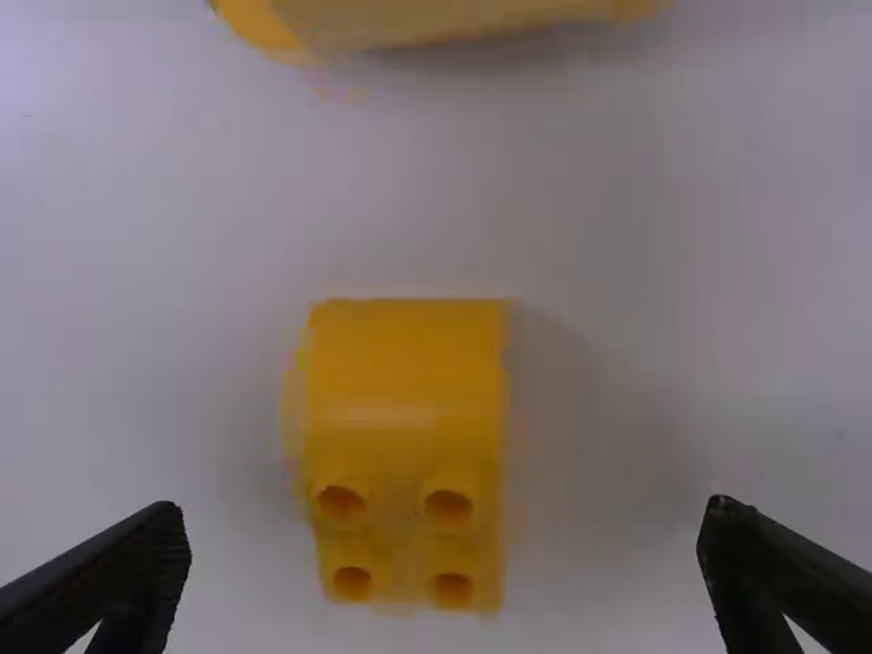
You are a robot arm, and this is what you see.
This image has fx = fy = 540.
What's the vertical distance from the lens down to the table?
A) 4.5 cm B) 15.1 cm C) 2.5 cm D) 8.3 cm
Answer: D
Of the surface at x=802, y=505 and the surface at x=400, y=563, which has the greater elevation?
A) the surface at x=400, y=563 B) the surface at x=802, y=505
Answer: A
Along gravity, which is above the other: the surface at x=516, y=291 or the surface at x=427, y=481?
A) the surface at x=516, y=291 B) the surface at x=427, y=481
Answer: B
